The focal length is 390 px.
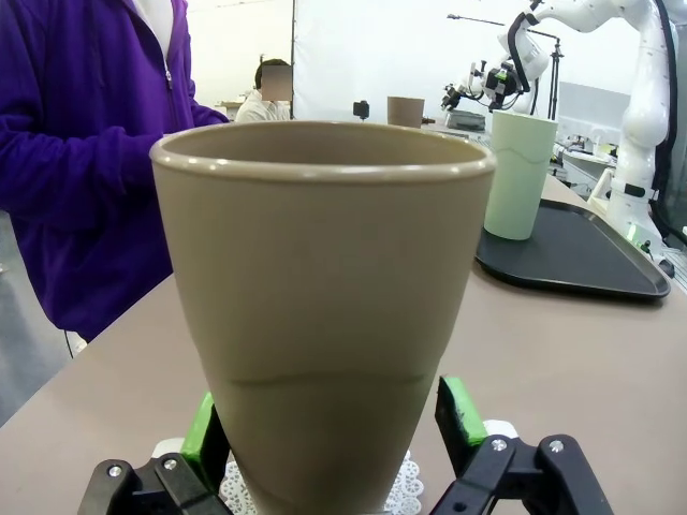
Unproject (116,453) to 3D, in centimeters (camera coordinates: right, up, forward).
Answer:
(-12.0, -10.2, 17.1)

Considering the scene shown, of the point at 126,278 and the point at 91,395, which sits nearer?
the point at 91,395

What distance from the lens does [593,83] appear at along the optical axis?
221.8 cm

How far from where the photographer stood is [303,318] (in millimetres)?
69

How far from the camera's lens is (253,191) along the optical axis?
58 mm

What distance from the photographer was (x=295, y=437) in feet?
0.291

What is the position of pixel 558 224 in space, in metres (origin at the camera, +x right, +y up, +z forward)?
(0.341, 0.064, 0.531)

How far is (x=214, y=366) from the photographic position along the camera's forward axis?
0.086 meters

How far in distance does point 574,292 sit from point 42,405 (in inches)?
18.25

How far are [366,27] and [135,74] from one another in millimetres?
2426

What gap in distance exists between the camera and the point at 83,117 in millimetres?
409

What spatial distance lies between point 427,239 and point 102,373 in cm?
25.1

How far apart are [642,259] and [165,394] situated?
55.4 cm

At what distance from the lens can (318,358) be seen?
0.075 m

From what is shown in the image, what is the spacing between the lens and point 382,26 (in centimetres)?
233.4

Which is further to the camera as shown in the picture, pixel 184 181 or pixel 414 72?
pixel 414 72

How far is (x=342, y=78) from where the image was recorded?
8.477 feet

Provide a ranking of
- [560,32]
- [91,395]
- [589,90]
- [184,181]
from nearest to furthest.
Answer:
[184,181]
[91,395]
[589,90]
[560,32]

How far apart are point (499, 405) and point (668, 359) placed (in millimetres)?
189

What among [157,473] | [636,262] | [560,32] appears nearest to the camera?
[157,473]

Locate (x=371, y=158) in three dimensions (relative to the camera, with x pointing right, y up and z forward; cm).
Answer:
(1.1, 3.4, 12.1)

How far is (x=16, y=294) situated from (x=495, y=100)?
8.867ft

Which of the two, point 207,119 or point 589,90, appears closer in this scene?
point 207,119
